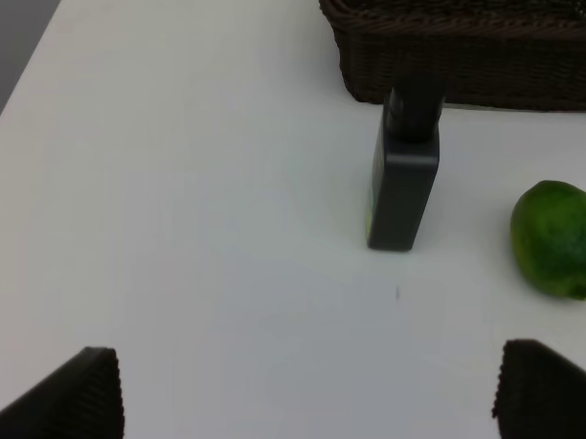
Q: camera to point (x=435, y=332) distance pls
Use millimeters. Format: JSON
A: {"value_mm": 397}
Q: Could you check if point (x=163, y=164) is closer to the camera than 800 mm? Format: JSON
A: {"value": true}
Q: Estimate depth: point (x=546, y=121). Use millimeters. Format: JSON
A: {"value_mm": 518}
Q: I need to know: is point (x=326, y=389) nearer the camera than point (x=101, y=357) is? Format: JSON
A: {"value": false}
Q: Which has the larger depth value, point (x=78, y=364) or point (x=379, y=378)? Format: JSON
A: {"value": "point (x=379, y=378)"}
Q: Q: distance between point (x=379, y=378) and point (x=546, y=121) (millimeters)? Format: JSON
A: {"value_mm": 289}
